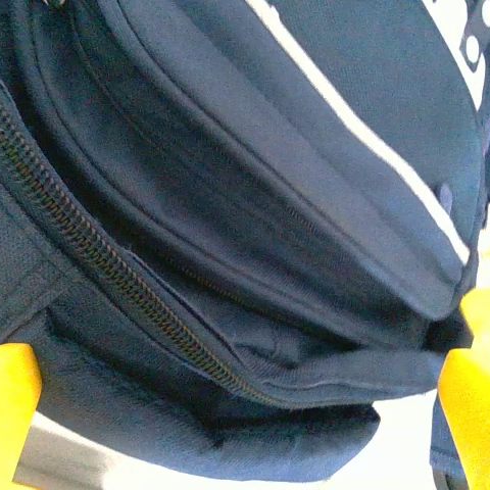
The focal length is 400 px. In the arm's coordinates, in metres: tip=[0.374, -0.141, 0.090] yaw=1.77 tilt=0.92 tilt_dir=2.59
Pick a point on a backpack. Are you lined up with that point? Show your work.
Backpack: pixel (217, 203)
Spot straight below the gripper: (219, 362)
Error right in the picture ≈ 0.009 m
Error up in the picture ≈ 0.043 m
Picture right, in the arm's axes = (cos(yaw), sin(yaw)) = (cos(1.77), sin(1.77)) = (-0.198, 0.980)
Picture up, in the arm's axes = (-sin(yaw), cos(yaw)) = (-0.980, -0.198)
Move = error right * picture right + error up * picture up = 0.009 * (-0.198, 0.980) + 0.043 * (-0.980, -0.198) = (-0.044, 0.000) m
Target = tip + move = (0.374, -0.141) + (-0.044, 0.000) = (0.330, -0.141) m
Length of the move = sqrt((-0.044)^2 + 0.000^2) = 0.044 m
Lined up (within 0.02 m)? 0.044 >= 0.02, so no
